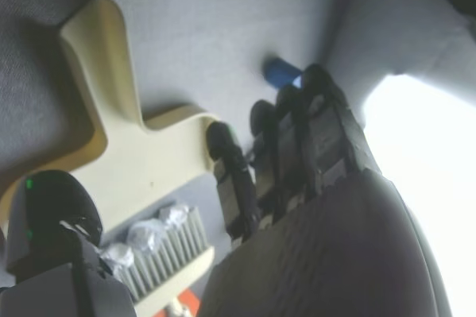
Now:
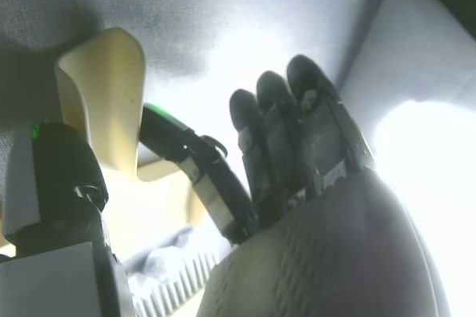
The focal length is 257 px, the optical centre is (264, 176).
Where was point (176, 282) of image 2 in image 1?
[160, 252]
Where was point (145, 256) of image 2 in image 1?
[128, 227]
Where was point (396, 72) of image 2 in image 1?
[377, 44]
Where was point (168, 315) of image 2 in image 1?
[155, 285]
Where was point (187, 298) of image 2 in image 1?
[175, 270]
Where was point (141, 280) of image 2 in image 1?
[123, 251]
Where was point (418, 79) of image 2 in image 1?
[398, 50]
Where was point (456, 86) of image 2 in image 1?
[435, 56]
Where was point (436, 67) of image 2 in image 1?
[415, 36]
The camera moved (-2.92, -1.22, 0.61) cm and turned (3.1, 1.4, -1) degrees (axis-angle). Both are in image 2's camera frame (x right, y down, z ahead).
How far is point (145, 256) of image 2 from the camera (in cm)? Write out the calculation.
Match in image 1: (128, 227)
Lens distortion: small
Without the rotation = (128, 227) rotated by (-3.1, -1.4, 1) degrees = (117, 240)
Disparity in x = 117 − 145 = -28 px
Pixels from centre = 117 − 264 = -147 px
Depth = (focal length × move right − pixels from centre × move ahead) ÷ disparity = (257 × (-2.92) − (-147) × 0.61) ÷ (-28) = (-750.44 − (-89.67)) ÷ (-28) = -660.77 ÷ (-28) = 23.6 cm
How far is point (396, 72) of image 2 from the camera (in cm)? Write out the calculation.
Match in image 1: (377, 44)
Lens distortion: small
Without the rotation = (377, 44) rotated by (-3.1, -1.4, 1) degrees = (369, 64)
Disparity in x = 369 − 396 = -27 px
Pixels from centre = 369 − 264 = 105 px
Depth = (focal length × move right − pixels from centre × move ahead) ÷ disparity = (257 × (-2.92) − 105 × 0.61) ÷ (-27) = (-750.44 − 64.05) ÷ (-27) = -814.49 ÷ (-27) = 30.2 cm
